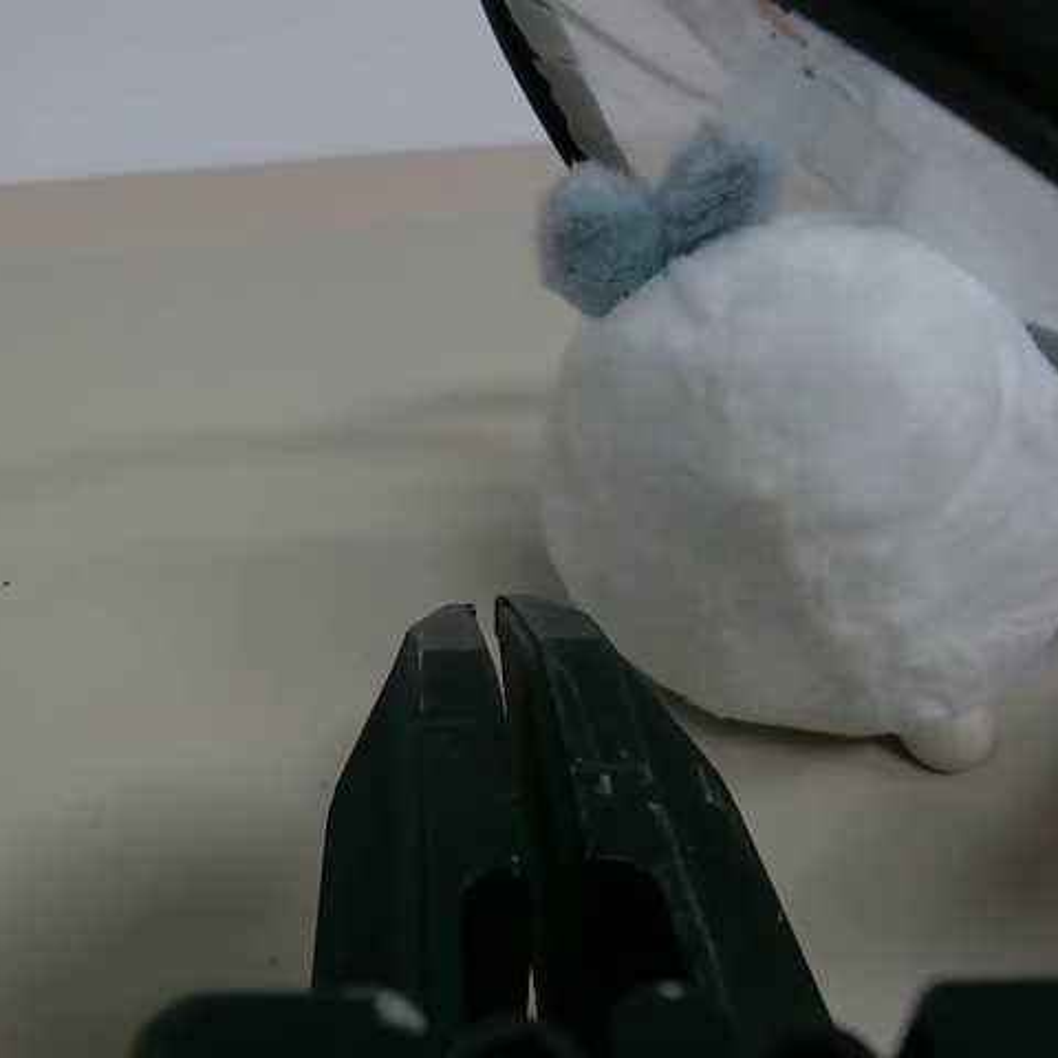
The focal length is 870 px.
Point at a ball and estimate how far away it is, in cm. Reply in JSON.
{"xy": [816, 474], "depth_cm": 11.2}
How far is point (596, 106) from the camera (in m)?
0.150
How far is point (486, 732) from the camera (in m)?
0.074
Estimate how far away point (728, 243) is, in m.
0.118
